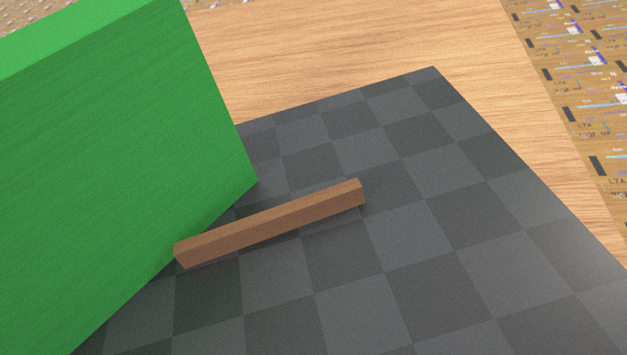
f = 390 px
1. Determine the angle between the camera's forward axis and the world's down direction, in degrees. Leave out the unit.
46
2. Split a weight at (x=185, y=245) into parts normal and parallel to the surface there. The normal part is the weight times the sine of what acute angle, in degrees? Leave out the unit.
90
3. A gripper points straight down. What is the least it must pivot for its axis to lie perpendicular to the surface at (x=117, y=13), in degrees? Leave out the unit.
2
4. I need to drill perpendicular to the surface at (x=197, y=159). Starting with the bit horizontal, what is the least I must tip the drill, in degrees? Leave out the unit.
0
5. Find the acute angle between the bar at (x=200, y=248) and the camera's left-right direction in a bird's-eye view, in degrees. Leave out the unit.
16
